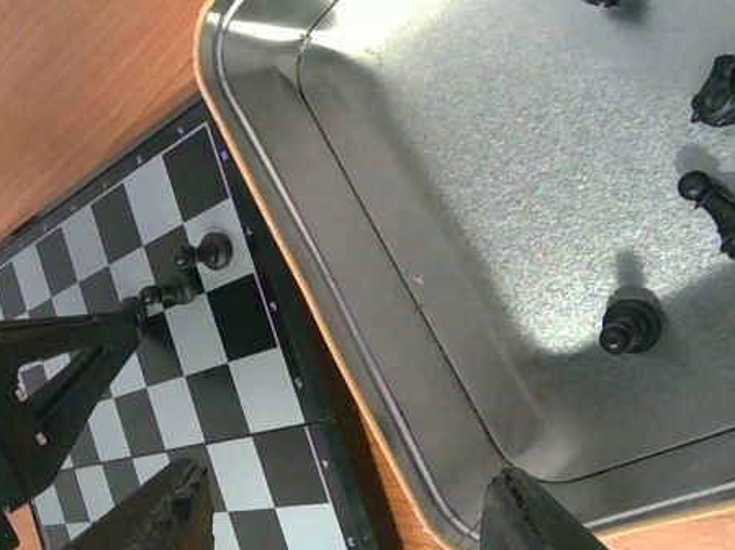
### How far is it from the fingertips to the silver foil tray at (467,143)?
a) 14 cm
b) 9 cm
a) 14 cm

### Compute the distance between the fingertips and the board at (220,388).
a) 19 cm
b) 9 cm
c) 42 cm
a) 19 cm

